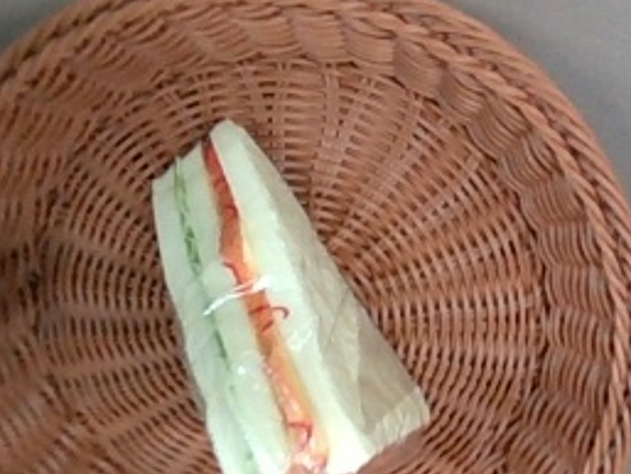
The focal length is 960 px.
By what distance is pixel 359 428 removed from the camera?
1.010ft

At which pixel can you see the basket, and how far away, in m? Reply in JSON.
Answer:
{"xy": [25, 151], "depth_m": 0.388}

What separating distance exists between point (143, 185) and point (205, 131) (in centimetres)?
3.5

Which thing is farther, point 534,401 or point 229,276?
point 534,401

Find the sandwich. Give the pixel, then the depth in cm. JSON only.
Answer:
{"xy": [283, 342], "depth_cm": 32.3}

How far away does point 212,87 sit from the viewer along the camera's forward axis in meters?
0.39

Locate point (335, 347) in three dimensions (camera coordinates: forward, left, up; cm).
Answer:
(33.4, -0.7, -3.9)

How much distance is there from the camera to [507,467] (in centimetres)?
40.9

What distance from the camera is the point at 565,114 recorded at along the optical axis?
333 mm

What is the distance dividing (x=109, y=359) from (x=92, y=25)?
0.15 m

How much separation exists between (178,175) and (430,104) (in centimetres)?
10.4

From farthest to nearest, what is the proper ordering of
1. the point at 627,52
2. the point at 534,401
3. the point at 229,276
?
the point at 534,401 > the point at 627,52 > the point at 229,276

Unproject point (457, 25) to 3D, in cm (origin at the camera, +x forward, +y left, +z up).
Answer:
(33.2, -5.0, 7.4)

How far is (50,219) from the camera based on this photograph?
0.42 meters

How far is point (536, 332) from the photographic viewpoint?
40.2cm

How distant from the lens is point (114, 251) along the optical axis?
412mm

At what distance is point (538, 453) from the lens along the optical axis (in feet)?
1.30

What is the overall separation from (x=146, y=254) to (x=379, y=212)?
99 mm

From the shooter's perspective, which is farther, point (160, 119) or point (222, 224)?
point (160, 119)
